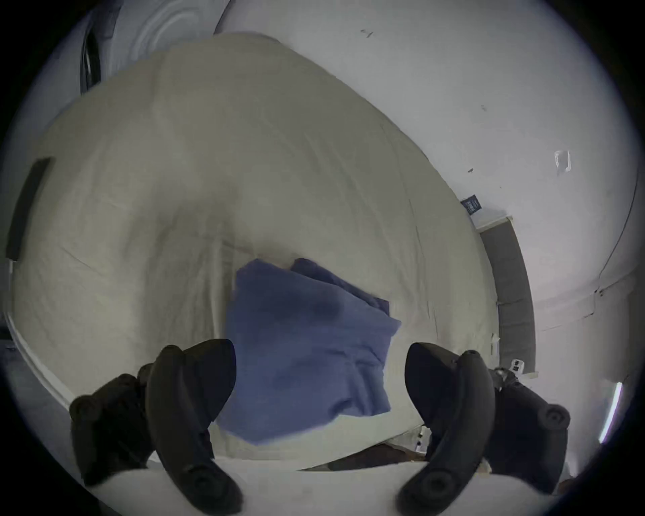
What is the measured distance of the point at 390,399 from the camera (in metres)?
0.255

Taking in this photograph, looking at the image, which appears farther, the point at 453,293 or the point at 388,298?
the point at 453,293

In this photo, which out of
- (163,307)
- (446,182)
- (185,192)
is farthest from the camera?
(446,182)

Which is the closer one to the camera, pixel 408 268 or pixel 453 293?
pixel 408 268

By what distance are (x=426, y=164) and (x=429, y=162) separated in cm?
13.7

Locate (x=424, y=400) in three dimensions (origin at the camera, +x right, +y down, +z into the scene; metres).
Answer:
(0.048, 0.067, 0.065)

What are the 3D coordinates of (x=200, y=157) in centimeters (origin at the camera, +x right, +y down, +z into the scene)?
(-15.5, -12.9, 18.7)

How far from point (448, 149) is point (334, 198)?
102.8 cm

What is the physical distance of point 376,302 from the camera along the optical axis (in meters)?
0.282

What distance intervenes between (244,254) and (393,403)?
0.336 metres

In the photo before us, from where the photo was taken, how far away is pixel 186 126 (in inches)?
7.09

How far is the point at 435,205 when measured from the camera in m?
0.628

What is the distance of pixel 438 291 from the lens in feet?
1.429

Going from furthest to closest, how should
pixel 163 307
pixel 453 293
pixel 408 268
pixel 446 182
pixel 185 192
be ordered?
1. pixel 446 182
2. pixel 453 293
3. pixel 408 268
4. pixel 185 192
5. pixel 163 307

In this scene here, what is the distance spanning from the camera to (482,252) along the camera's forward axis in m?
1.033

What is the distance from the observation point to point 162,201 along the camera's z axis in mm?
153

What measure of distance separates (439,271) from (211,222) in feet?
1.770

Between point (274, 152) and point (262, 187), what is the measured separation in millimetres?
75

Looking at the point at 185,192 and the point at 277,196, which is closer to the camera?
the point at 185,192

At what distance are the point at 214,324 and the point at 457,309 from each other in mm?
650

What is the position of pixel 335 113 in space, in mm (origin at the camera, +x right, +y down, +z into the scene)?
(32, -382, 407)

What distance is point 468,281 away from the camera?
647 millimetres

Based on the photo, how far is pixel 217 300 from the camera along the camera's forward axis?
0.168 meters
